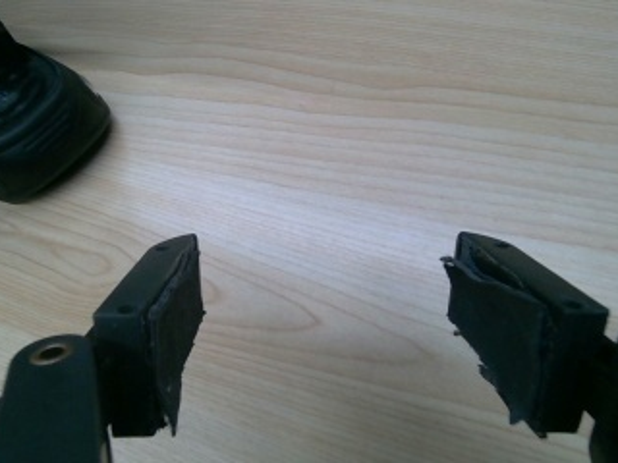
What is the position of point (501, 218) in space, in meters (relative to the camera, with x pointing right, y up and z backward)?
(0.074, 0.005, -0.165)

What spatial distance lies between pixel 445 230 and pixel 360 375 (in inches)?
2.54

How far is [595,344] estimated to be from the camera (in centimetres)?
6.8

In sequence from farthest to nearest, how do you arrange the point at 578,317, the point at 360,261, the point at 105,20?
the point at 105,20 → the point at 360,261 → the point at 578,317

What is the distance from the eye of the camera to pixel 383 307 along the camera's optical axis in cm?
15.2

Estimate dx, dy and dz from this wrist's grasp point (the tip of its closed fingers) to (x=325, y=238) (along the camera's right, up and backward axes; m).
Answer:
(0.002, 0.004, -0.055)

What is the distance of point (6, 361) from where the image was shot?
0.505 ft

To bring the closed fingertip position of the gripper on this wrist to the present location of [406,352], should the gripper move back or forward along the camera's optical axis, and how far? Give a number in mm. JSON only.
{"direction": "forward", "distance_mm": 31}

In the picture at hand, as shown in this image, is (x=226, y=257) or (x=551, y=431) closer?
(x=551, y=431)

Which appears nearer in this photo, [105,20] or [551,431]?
[551,431]

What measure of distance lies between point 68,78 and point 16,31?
0.126 m

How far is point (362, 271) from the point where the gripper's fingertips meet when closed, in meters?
0.050

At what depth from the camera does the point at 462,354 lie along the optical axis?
0.141m

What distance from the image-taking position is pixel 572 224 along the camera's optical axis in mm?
161

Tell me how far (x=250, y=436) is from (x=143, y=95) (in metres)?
0.178

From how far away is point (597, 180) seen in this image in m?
0.170

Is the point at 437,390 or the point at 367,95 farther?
the point at 367,95

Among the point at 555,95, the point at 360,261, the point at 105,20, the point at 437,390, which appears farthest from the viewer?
the point at 105,20

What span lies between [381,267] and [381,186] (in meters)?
0.037

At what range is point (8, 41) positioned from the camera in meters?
0.186

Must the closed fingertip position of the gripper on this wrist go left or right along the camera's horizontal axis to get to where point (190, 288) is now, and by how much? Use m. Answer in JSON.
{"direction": "left", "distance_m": 0.029}

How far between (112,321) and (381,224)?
0.121 metres

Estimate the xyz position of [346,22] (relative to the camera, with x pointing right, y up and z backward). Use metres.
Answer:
(0.021, 0.117, -0.234)

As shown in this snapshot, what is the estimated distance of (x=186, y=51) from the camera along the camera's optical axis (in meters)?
0.236

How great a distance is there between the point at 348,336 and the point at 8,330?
0.133m

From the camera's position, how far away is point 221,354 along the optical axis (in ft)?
0.488

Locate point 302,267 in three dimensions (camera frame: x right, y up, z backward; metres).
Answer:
(-0.003, -0.014, -0.163)
